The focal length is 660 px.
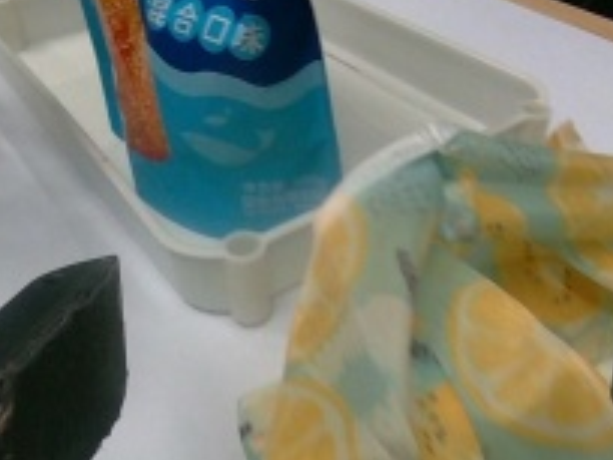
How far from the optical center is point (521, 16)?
496mm

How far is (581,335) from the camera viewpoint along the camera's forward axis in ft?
0.75

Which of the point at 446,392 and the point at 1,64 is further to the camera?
the point at 1,64

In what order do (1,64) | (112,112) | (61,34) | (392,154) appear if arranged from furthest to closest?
(61,34) > (1,64) > (112,112) > (392,154)

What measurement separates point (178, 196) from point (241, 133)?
5.7 centimetres

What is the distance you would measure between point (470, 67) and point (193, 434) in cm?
24.6

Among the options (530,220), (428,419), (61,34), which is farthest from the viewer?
(61,34)

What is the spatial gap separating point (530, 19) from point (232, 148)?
1.078 ft

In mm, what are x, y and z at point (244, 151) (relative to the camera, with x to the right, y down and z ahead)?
(-24, -30, 258)

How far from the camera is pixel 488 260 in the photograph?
7.67 inches

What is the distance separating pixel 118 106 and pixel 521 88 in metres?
0.20

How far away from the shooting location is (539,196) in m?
0.20

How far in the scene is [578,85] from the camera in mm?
411

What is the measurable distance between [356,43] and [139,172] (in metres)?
0.19

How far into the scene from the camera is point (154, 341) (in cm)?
25.5

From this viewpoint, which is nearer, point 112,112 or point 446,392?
point 446,392

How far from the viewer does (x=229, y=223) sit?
0.29 metres

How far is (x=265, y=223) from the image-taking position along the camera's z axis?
284 mm

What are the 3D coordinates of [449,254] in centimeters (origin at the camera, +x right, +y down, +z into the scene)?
(3.8, 0.6, 17.3)

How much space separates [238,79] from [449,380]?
0.460 ft

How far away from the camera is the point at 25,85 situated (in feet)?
1.24

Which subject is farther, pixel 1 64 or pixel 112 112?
pixel 1 64

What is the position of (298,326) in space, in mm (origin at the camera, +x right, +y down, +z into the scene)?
(-2, 23, 154)
